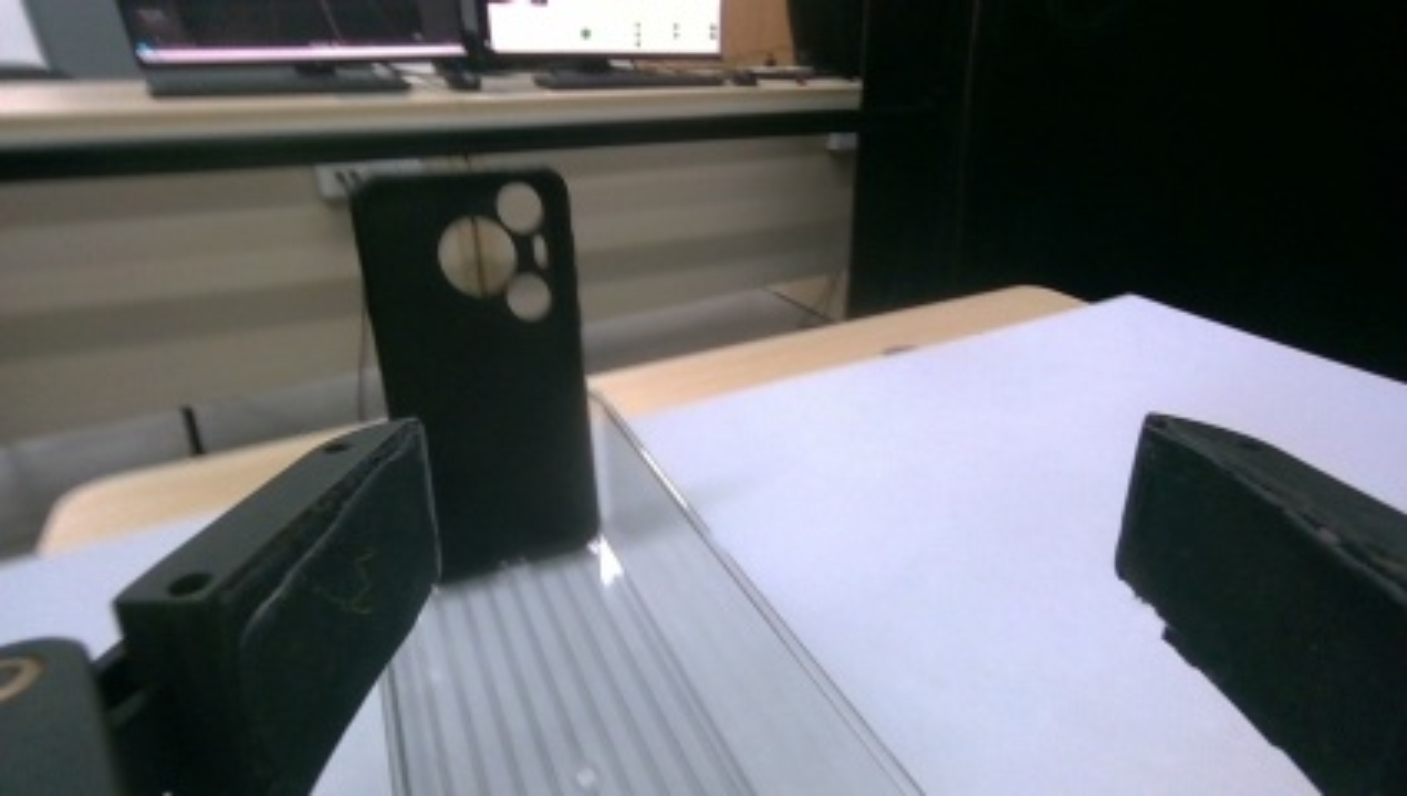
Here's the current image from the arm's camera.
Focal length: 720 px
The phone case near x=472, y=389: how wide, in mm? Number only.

78

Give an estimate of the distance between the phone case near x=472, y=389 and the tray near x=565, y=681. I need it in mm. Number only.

118

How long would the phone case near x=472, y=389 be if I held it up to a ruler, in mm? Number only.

167

